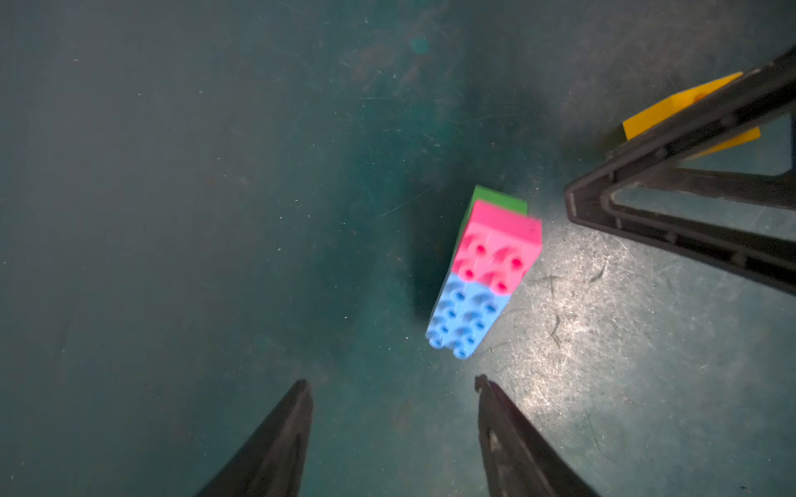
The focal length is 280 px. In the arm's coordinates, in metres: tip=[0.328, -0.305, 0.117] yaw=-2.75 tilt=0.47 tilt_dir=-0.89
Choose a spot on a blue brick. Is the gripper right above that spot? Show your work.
Blue brick: pixel (468, 309)
Going straight down, the gripper lands at: (415, 315)
Gap right in the image ≈ 0.031 m
Gap up in the image ≈ 0.015 m
Image right, in the arm's axes = (cos(yaw), sin(yaw)) = (cos(-2.75), sin(-2.75)) = (-0.924, -0.382)
Image up, in the arm's axes = (-sin(yaw), cos(yaw)) = (0.382, -0.924)
Move = gap right * image right + gap up * image up = 0.031 * (-0.924, -0.382) + 0.015 * (0.382, -0.924) = (-0.023, -0.026) m
Target = tip + move = (0.328, -0.305) + (-0.023, -0.026) = (0.305, -0.331) m
Distance to move = sqrt((-0.023)^2 + (-0.026)^2) = 0.035 m
Lined up (within 0.02 m)? 0.035 >= 0.02, so no
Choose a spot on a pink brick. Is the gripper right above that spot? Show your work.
Pink brick: pixel (498, 251)
Going straight down, the gripper lands at: (415, 315)
Gap right in the image ≈ 0.044 m
Gap up in the image ≈ 0.046 m
Image right, in the arm's axes = (cos(yaw), sin(yaw)) = (cos(-2.75), sin(-2.75)) = (-0.924, -0.382)
Image up, in the arm's axes = (-sin(yaw), cos(yaw)) = (0.382, -0.924)
Move = gap right * image right + gap up * image up = 0.044 * (-0.924, -0.382) + 0.046 * (0.382, -0.924) = (-0.023, -0.059) m
Target = tip + move = (0.328, -0.305) + (-0.023, -0.059) = (0.305, -0.364) m
Distance to move = sqrt((-0.023)^2 + (-0.059)^2) = 0.063 m
Lined up (within 0.02 m)? 0.063 >= 0.02, so no
